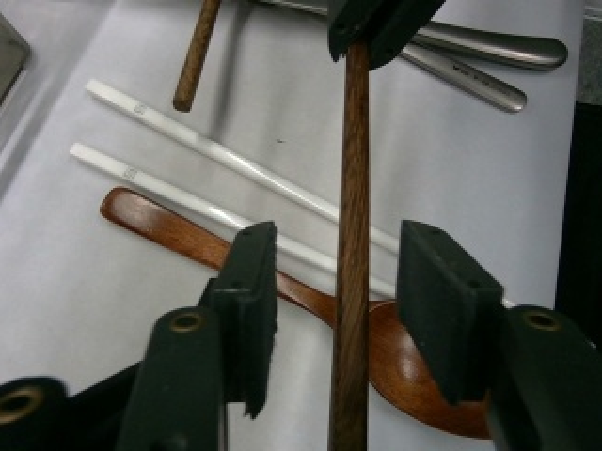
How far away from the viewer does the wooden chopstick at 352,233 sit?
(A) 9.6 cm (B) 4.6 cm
A
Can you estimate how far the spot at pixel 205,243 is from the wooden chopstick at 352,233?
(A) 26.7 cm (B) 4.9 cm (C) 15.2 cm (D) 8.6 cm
D
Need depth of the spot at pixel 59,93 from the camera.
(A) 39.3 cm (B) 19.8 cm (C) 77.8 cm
B
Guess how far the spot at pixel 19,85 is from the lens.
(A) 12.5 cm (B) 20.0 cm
B
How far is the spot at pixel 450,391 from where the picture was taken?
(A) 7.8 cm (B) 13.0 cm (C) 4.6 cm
A
